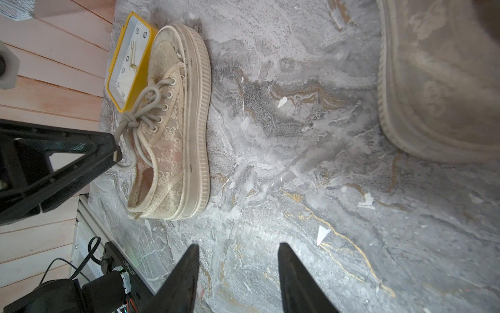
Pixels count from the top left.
EE-frame delta to the yellow clock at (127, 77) - left: 8.1 inches, up: 2.5 inches, forward: 10.8 inches
the shoe at (170, 188) from gripper fingertips - 5.2 inches
